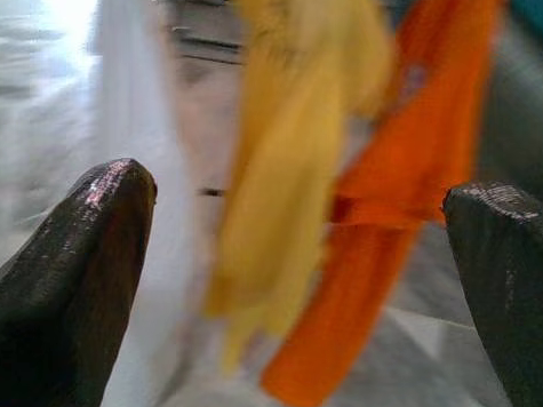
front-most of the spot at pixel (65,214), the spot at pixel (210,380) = spot at pixel (65,214)
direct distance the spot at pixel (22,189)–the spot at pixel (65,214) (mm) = 1056
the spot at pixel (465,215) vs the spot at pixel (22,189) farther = spot at pixel (22,189)
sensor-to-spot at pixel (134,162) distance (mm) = 92
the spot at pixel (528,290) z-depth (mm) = 74
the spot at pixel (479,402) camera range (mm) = 903
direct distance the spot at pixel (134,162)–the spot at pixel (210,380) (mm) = 813
